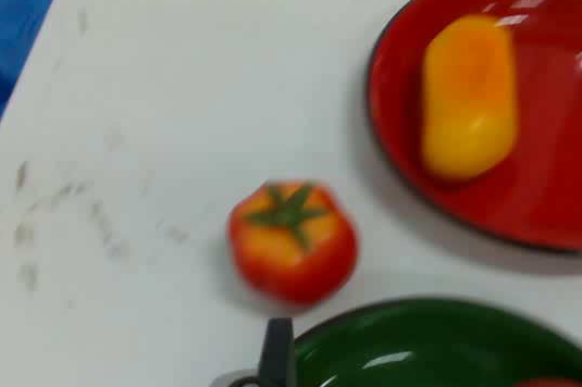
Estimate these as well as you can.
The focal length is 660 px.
1. Turn this picture upside down. Is the mango then on the left or right of the tomato at (293, 240)?
Left
2. If the mango and the tomato at (293, 240) swapped places, which way would the tomato at (293, 240) have to move across the image, left or right?
Right
3. Is the green plate at (438, 356) closer to the image's right edge than to its left edge?
Yes
